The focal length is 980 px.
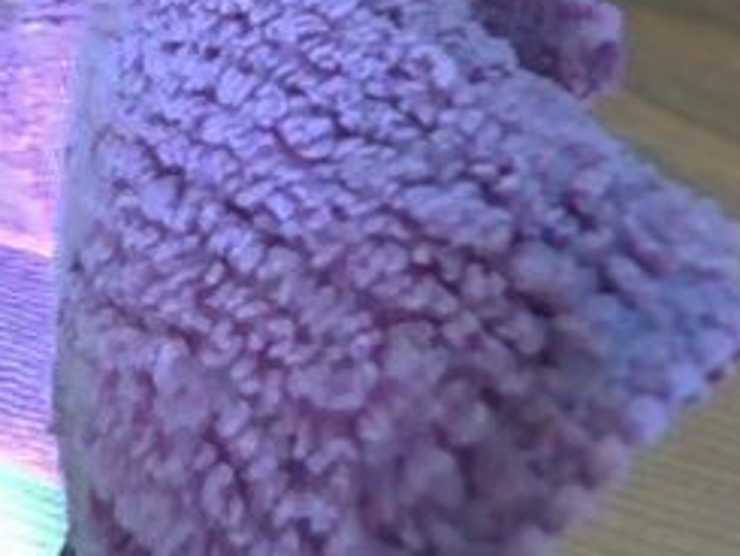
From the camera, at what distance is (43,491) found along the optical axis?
26.2 cm

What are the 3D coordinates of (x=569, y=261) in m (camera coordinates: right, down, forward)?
(0.013, -0.001, 0.070)

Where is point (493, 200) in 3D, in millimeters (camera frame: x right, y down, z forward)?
(8, -6, 73)

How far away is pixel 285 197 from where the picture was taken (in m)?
0.078

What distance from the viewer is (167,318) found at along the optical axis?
0.077 metres

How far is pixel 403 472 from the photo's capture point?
0.217ft

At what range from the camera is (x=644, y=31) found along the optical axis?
0.270 meters

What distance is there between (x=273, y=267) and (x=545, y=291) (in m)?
0.020

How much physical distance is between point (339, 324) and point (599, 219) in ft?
0.062

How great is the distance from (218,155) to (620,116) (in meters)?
0.208

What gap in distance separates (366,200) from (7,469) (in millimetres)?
216

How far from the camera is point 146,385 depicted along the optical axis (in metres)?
0.075

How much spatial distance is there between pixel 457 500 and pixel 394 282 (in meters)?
0.015

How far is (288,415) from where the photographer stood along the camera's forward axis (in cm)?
7.0

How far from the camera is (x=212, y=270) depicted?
77 mm

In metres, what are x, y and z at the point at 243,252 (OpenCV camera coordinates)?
(-0.010, -0.002, 0.077)

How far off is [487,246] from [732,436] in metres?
0.242

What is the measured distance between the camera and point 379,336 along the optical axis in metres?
0.070
